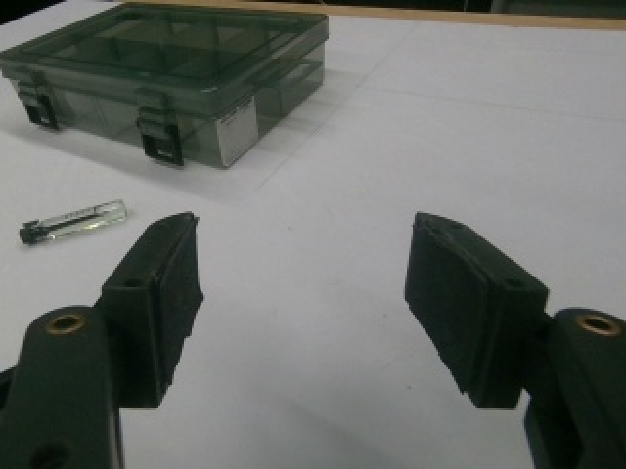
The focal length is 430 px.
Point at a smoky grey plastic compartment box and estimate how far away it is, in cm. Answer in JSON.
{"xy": [173, 79], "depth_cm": 22.6}
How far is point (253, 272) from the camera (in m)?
0.182
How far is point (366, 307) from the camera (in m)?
0.163
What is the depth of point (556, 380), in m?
0.067
